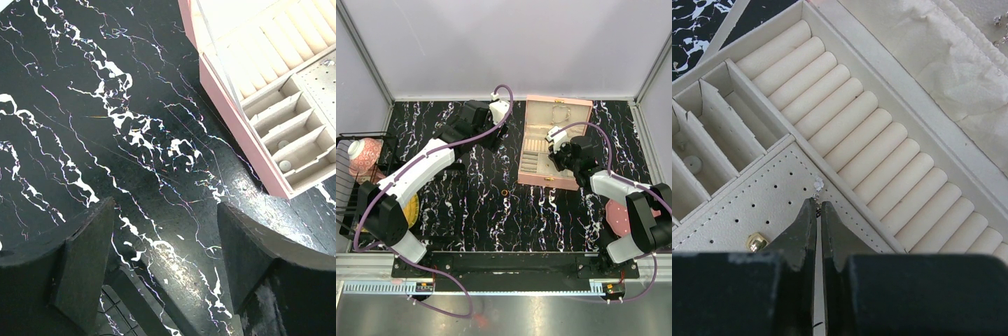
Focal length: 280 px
Of the perforated panel at pixel 769,209 and pixel 845,23, the more distant from the viewpoint is pixel 845,23.
The estimated distance from the gold stud at pixel 757,242 to pixel 845,93 is 11.1 centimetres.
The estimated depth of pixel 900,77 from the camera is 18.4 centimetres.
Along the camera's viewing axis, pixel 845,93 is 18.7 centimetres out.
Relative to the camera, the gold stud at pixel 757,242 sits at a depth of 14.4 centimetres.
